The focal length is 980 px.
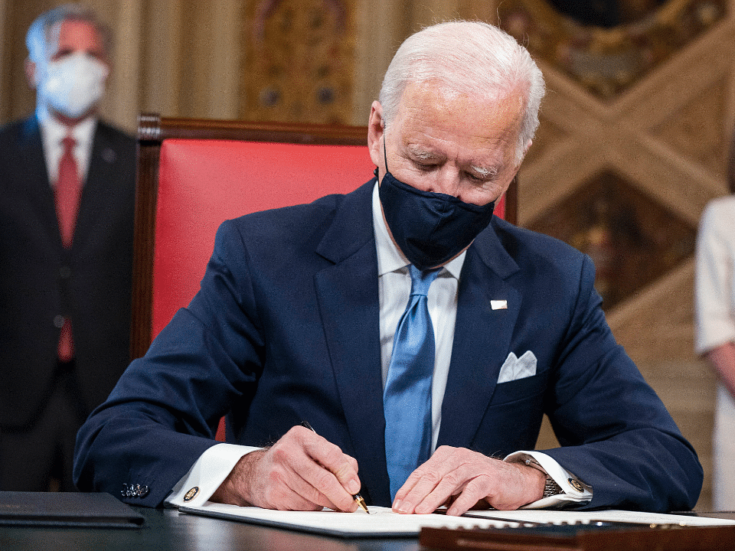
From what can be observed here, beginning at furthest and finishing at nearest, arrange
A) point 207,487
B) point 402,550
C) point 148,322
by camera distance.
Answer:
point 148,322, point 207,487, point 402,550

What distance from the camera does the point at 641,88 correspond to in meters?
4.13

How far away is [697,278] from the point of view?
2930 millimetres

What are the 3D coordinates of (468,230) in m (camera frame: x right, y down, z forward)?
(0.14, -0.06, 1.38)

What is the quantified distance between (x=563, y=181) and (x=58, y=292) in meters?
2.21

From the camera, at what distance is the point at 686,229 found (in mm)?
4119

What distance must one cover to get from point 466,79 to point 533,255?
1.15 feet

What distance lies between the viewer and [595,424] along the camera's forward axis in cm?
144

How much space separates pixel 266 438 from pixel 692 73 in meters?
3.29

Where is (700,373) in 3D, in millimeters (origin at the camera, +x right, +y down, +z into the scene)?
(1380, 409, 3997)

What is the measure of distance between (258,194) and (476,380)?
0.48m

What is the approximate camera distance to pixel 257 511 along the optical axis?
103cm

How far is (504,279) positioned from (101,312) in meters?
1.56

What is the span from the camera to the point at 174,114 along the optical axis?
3853mm

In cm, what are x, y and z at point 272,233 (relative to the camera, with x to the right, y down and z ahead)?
(-14, -6, 148)

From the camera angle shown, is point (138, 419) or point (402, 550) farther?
point (138, 419)

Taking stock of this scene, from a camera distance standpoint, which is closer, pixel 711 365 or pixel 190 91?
pixel 711 365

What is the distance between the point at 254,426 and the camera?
146 centimetres

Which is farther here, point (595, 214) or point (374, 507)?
point (595, 214)

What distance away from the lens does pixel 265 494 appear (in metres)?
1.07

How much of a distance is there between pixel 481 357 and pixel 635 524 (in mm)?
585

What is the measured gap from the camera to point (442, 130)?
4.38 feet

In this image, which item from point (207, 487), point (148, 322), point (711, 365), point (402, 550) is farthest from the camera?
point (711, 365)
